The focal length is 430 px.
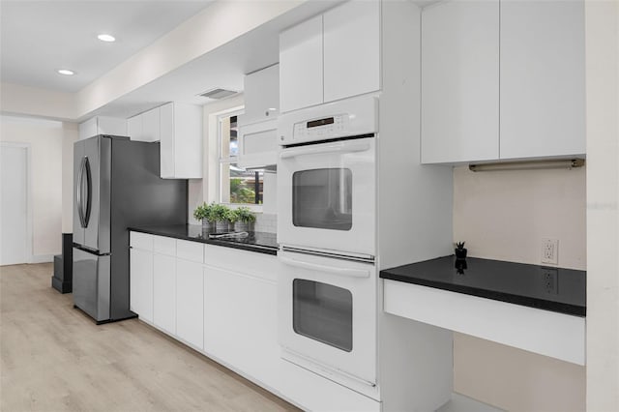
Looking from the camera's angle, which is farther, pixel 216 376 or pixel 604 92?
pixel 216 376

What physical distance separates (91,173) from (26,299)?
6.31ft

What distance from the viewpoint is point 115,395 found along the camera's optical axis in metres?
2.54

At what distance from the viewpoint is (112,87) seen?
13.5 ft

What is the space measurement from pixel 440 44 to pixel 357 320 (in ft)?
4.45

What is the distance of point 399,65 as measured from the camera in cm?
195

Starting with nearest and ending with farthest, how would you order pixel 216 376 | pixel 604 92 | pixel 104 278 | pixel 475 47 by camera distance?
pixel 604 92 → pixel 475 47 → pixel 216 376 → pixel 104 278

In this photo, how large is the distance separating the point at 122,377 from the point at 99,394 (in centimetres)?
22

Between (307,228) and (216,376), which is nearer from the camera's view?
(307,228)

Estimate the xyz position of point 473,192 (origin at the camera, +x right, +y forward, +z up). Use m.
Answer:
(0.85, 2.21, 0.07)

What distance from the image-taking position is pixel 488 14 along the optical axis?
1.86m

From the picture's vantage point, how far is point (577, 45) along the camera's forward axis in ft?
5.34

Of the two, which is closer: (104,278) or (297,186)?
(297,186)

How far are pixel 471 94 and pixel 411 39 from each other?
0.40 m

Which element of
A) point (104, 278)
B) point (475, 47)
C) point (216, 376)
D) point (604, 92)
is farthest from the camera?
point (104, 278)

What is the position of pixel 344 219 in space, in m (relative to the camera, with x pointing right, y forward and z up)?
(0.17, 2.00, -0.06)

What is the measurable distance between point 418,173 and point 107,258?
3.11 meters

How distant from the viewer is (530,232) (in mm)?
1995

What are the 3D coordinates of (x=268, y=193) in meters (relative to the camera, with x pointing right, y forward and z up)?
(-0.34, 3.47, 0.10)

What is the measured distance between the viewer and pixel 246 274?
264 centimetres

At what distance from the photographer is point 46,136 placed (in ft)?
23.9

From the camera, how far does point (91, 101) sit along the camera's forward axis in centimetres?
462

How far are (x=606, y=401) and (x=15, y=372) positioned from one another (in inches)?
130
